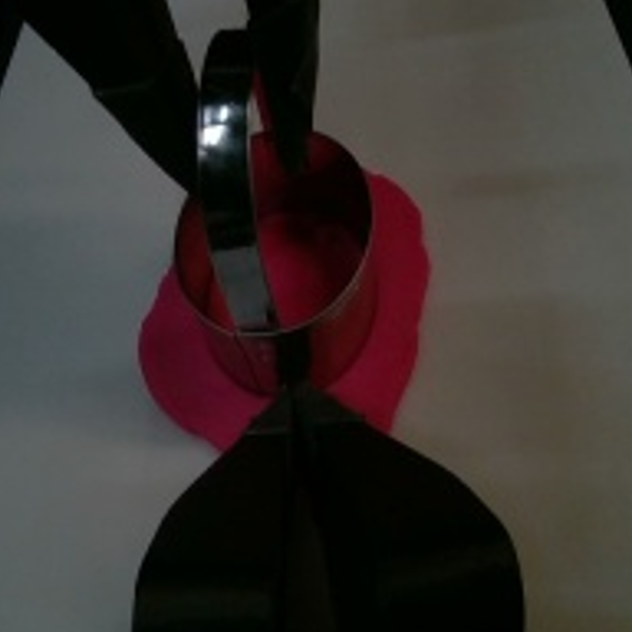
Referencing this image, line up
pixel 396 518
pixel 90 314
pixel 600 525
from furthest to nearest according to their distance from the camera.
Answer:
1. pixel 90 314
2. pixel 600 525
3. pixel 396 518

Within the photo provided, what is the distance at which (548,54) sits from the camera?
0.204 m

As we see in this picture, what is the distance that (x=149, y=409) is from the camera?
0.527ft

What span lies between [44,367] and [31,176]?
0.248 ft

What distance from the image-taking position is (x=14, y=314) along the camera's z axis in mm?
184

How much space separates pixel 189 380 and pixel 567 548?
0.108 meters

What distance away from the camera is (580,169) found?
18.0 cm

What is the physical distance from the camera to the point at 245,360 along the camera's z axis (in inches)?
5.43

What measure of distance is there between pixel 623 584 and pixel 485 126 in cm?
12.1

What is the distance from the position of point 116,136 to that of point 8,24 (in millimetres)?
104

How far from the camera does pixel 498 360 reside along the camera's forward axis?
0.155 metres

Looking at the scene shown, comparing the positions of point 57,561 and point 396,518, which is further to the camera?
point 57,561

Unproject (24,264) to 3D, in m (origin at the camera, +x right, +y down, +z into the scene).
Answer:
(-0.113, -0.015, 0.193)

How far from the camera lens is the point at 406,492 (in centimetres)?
8.8

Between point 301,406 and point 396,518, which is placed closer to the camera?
point 396,518

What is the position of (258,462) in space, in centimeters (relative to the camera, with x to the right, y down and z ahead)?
(-1.2, 2.2, 10.3)

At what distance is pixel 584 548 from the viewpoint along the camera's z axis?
0.131 m

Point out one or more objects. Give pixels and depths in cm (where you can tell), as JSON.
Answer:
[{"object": "wire handle", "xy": [222, 120]}, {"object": "cutter", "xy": [353, 304]}, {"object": "dough", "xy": [189, 360], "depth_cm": 15.5}]
